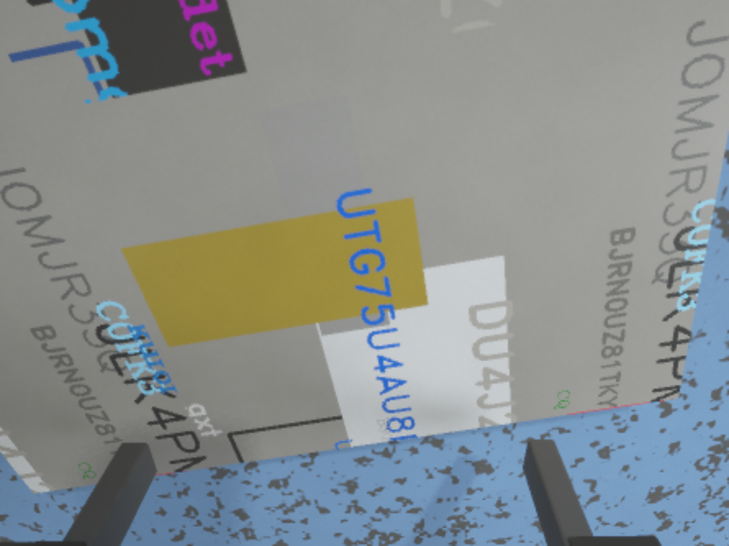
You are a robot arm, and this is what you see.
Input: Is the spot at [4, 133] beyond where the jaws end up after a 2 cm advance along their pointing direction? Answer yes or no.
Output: No
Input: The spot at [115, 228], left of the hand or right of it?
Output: Left
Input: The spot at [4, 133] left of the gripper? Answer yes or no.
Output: Yes
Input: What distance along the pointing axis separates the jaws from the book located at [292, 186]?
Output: 11 mm
